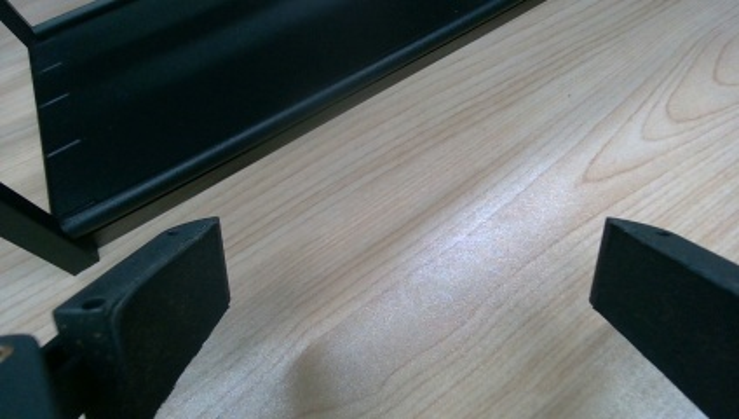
In this photo, of point (x=363, y=365) and point (x=596, y=42), the more distant one is point (x=596, y=42).
Between point (x=70, y=309) and point (x=666, y=32), the object deeper in the scene is point (x=666, y=32).
From the camera's viewpoint, the farther of point (x=246, y=220) and point (x=319, y=397) is point (x=246, y=220).
